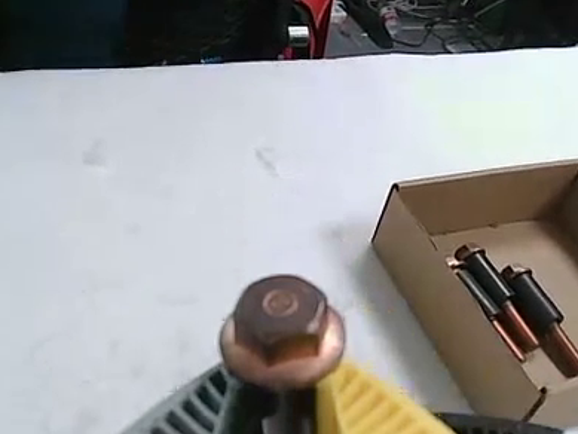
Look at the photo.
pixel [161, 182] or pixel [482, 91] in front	Pixel [161, 182].
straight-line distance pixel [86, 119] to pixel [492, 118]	0.34 m.
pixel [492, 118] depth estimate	0.60 m.
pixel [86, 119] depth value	0.49 m.
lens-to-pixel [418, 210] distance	0.43 m.
